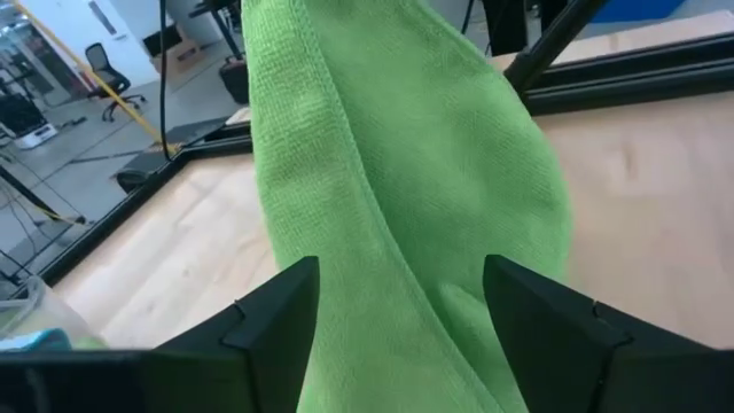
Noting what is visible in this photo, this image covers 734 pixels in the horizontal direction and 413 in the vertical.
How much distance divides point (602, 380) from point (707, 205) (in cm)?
25.7

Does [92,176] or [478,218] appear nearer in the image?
[478,218]

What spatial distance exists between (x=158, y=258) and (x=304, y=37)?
1.225 ft

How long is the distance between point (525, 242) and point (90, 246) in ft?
1.782

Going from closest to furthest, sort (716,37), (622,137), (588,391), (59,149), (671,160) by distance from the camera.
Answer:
(588,391), (671,160), (622,137), (716,37), (59,149)

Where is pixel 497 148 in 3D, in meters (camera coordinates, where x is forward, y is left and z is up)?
(0.175, -0.060, 0.029)

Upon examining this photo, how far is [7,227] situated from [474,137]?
410.0 cm

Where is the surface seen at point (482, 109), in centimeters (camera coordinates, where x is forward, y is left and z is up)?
(17.4, -5.3, 4.7)

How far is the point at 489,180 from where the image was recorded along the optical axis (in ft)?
0.580

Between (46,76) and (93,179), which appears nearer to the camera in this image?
(93,179)

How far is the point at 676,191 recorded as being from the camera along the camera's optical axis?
0.841ft

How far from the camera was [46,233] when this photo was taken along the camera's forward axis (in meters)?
2.772

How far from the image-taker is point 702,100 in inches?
12.70

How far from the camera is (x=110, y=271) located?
1.410 ft

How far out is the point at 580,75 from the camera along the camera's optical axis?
401mm

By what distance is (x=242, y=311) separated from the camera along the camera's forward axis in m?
0.070

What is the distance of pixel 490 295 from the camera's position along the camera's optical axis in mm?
101

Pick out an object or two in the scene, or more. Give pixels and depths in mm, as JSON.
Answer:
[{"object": "cloth", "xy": [401, 172], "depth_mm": 165}]
